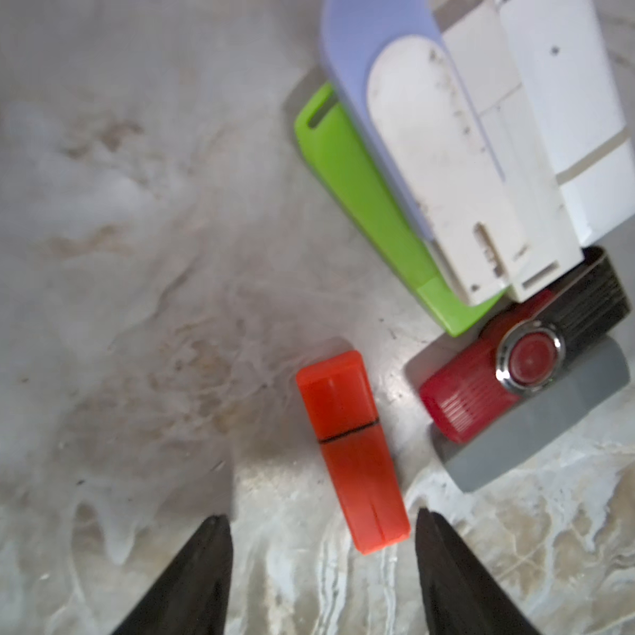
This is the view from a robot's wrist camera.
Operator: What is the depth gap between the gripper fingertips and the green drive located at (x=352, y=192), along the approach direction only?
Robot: 0.4 inches.
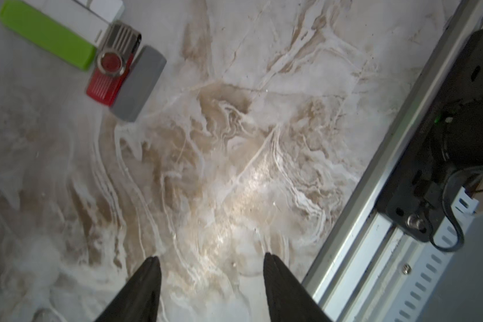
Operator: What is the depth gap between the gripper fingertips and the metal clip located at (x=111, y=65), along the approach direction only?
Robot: 3.2 inches.
